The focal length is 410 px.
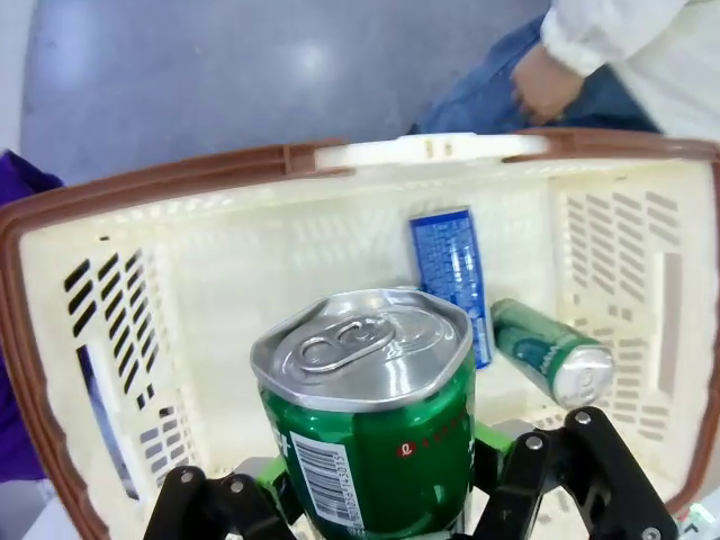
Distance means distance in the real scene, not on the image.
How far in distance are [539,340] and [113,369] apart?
28.3 cm

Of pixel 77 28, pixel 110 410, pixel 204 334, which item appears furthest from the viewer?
pixel 77 28

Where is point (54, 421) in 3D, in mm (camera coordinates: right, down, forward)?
(-138, 65, 139)

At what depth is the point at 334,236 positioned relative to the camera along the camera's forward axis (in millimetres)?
332

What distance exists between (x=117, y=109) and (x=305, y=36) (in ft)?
1.73

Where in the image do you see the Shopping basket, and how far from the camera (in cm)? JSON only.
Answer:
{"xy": [170, 181], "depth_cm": 13.0}

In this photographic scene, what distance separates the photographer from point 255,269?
1.075ft

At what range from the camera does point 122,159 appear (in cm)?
89.0

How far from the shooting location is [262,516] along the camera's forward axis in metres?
0.08

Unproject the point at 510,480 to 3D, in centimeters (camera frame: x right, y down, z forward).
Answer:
(3.4, 4.7, 8.1)

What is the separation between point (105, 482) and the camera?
16.2cm

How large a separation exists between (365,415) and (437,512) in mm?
39

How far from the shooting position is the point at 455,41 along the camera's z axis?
3.102 feet

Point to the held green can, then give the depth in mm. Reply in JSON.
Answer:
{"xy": [366, 420], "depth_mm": 84}

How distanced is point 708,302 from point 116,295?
370mm

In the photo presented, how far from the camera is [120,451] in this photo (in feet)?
0.64

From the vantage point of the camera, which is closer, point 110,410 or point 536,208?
point 110,410

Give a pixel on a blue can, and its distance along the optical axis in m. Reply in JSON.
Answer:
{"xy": [452, 276], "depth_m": 0.302}

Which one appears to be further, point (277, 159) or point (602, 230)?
point (602, 230)

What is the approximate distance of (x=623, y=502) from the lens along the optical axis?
0.07 meters
